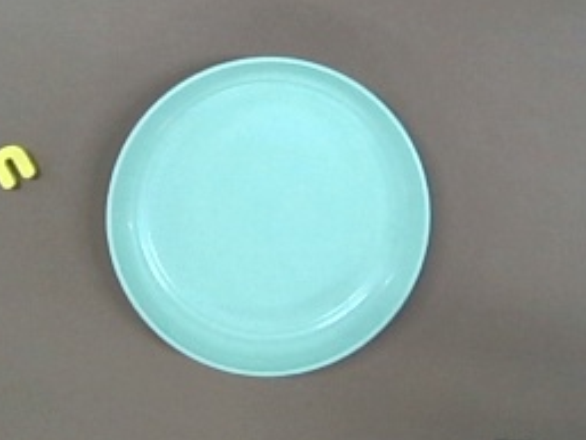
Does the spot at pixel column 479, row 231 lie beyond 100 centimeters of the camera?
Nope.

If I'm looking through this camera, how far away is the spot at pixel column 142, row 340, in centimetres?
58.2 centimeters.

What distance separates the spot at pixel column 470, row 124 from the camera, in centimetres?
56.5 centimeters.

Need depth of the spot at pixel column 500, row 318 from the camera. (in centimetres)
58.8 centimeters.

Any idea how far the spot at pixel column 142, row 340 is from the spot at pixel column 500, row 318, in centimetres?
23.4 centimeters.

Give the depth of the spot at pixel column 552, row 436 relative to the camera. (in centimetres)
60.2 centimeters.

What's the depth to the spot at pixel column 356, row 411, in centimetres?
59.5 centimeters.

